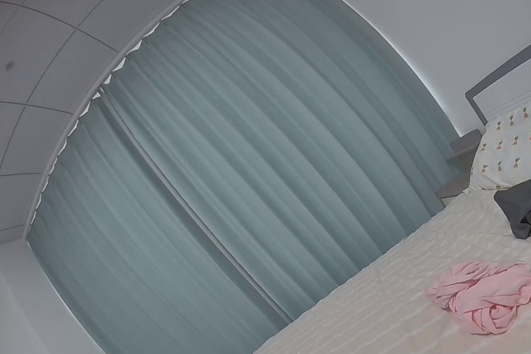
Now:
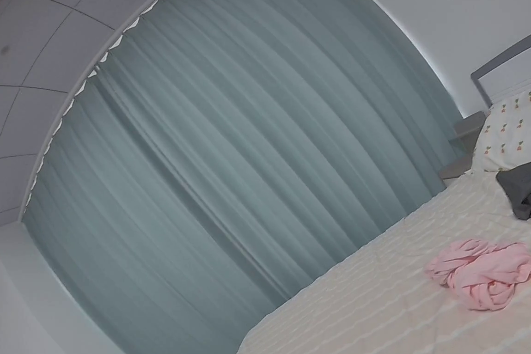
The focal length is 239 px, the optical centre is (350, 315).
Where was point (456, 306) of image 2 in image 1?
[459, 330]
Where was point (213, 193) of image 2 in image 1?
[215, 218]
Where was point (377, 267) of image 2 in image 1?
[379, 290]
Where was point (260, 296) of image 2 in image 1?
[264, 321]
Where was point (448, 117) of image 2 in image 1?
[444, 136]
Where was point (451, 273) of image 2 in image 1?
[453, 297]
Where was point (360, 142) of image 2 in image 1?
[358, 165]
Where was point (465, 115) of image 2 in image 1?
[461, 134]
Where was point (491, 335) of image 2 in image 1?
out of view
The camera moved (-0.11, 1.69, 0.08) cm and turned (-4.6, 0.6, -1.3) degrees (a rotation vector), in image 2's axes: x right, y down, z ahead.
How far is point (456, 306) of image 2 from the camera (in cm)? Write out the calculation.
Match in image 1: (459, 330)
Lens distortion: too large to triangulate
Depth by eye ≈ 45.9 cm
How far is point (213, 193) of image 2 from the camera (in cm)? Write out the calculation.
Match in image 1: (215, 218)
Lens distortion: too large to triangulate
Depth by eye ≈ 126.4 cm
